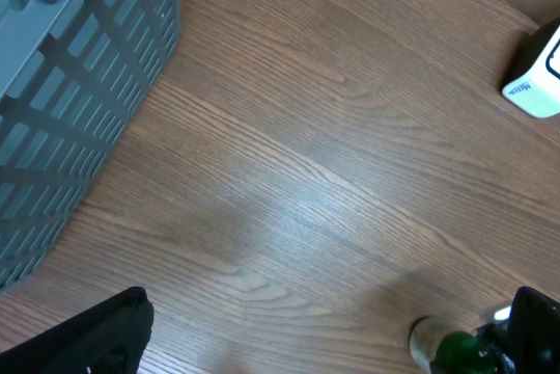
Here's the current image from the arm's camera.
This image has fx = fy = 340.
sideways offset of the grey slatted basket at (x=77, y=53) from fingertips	5 inches to the left.
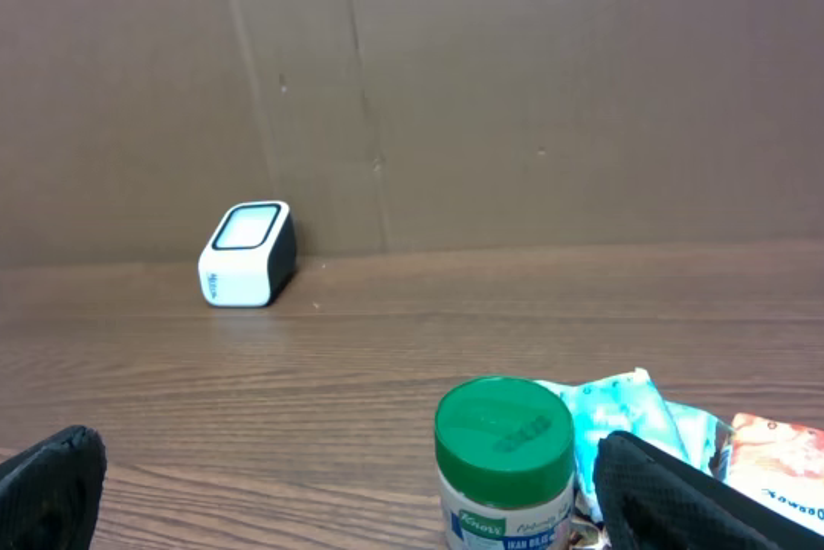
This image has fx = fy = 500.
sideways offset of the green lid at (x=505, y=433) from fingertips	3 inches to the right.
